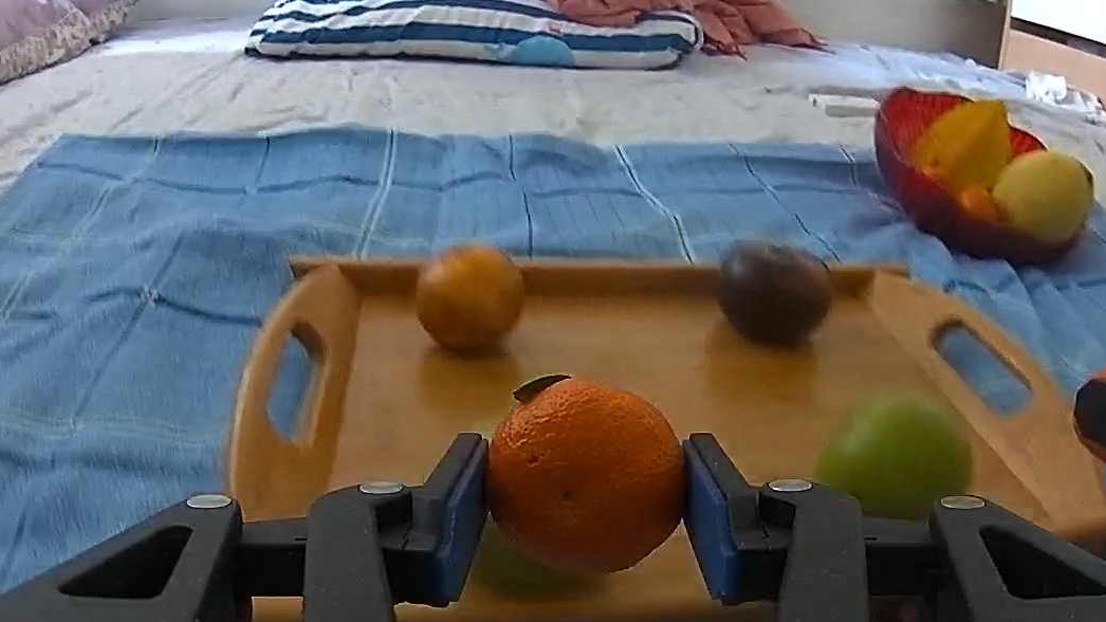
If the photo is revealed on screen with a downward wipe, which of the green apple or the dark purple fruit near <773, 294> shows up first?
Answer:
the dark purple fruit
If a sensor reports each object's distance from the lens in meters, which reading would be lower, the dark purple fruit near <773, 294> or the green apple?
Answer:
the green apple
To drag a selection box from the center of the dark purple fruit near <773, 294> to the center of the green apple in top-origin pixel coordinates, would the y displacement be positive or negative?
Answer:
positive
Does `assert z(the dark purple fruit near <773, 294>) <= z(the green apple)` pass, with z the distance along the camera's optical axis?
Answer:
no
